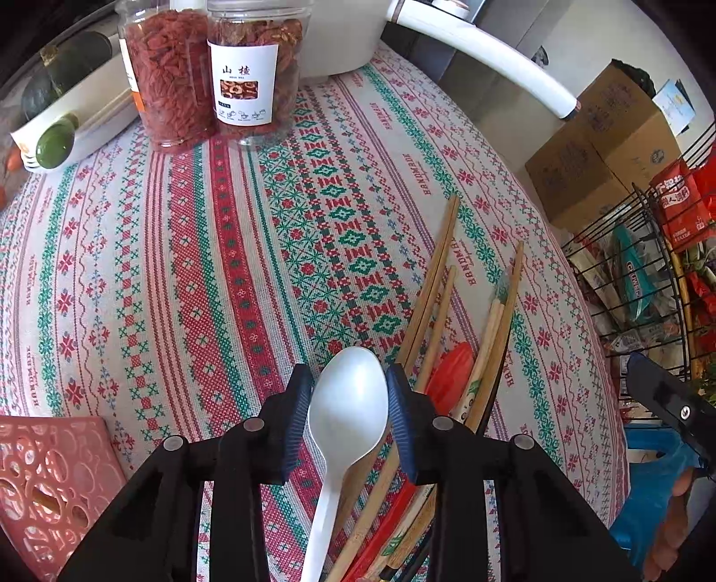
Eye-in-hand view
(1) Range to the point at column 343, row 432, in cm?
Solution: 11.7 centimeters
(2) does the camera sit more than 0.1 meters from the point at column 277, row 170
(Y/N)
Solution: Y
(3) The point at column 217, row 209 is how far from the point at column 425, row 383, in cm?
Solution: 15.5 centimeters
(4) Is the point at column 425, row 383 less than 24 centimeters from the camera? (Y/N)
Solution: Y
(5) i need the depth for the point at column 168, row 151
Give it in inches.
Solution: 5.7 inches
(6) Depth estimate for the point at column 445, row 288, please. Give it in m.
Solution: 0.160 meters
